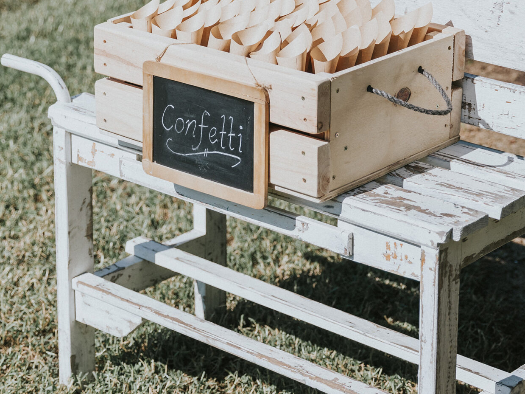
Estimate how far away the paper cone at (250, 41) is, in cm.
247.5
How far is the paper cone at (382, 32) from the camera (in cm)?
245.5
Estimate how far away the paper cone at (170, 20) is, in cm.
263.3
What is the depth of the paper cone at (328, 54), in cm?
235.9
